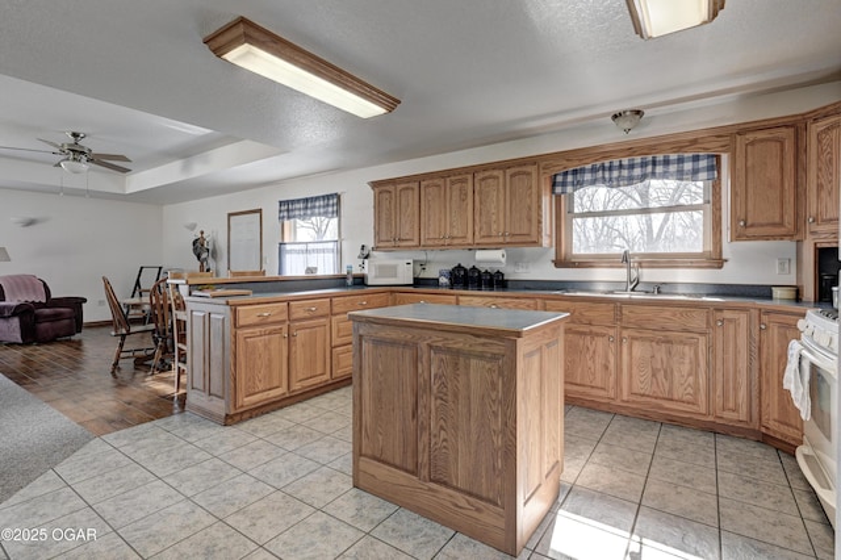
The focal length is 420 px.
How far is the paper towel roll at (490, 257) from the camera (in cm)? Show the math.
Edge pixels: (474, 256), (506, 256)
Physical span ~ 32.0 cm
Apparent span = 506 - 474 = 32 px
Distance from the camera = focal length * physical span / apparent span = 420 * 32.0 / 32 = 420.0 cm
